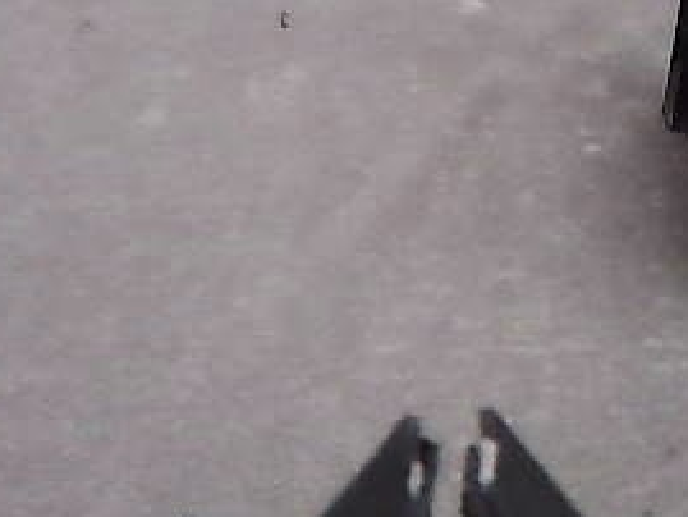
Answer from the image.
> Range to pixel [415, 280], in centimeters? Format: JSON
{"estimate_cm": 32.9}
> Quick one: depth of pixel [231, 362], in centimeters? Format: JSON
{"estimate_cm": 30.5}
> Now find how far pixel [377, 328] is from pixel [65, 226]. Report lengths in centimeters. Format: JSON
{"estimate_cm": 10.5}
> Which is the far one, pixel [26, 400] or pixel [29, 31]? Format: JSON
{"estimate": "pixel [29, 31]"}
